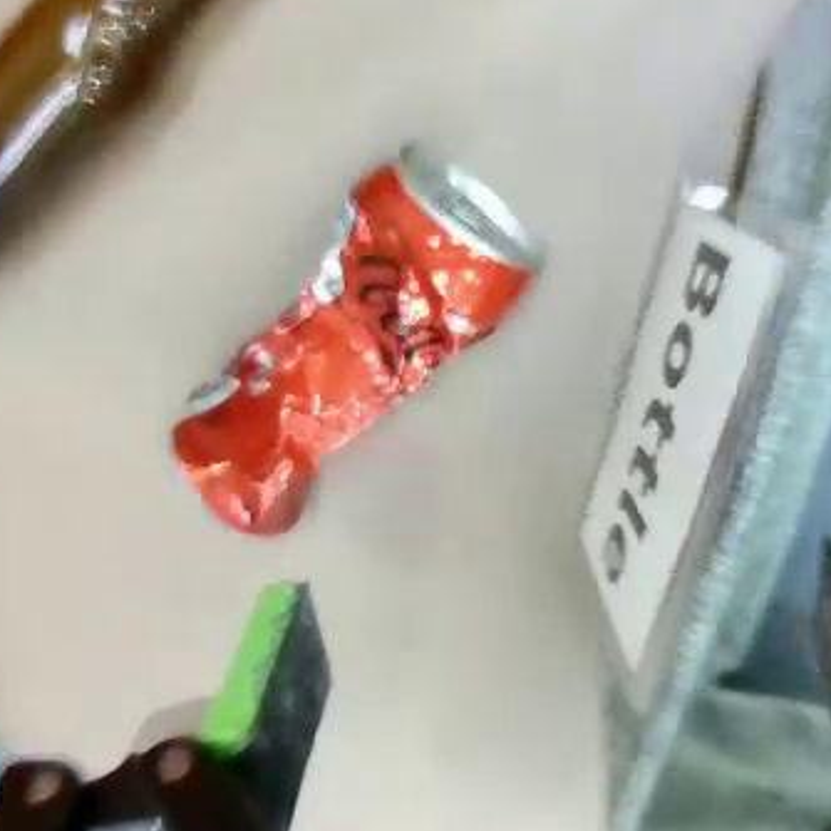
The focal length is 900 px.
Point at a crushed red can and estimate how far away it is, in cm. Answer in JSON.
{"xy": [430, 266], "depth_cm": 23.2}
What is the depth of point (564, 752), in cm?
29.9
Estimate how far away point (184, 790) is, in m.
0.09
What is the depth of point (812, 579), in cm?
25.6
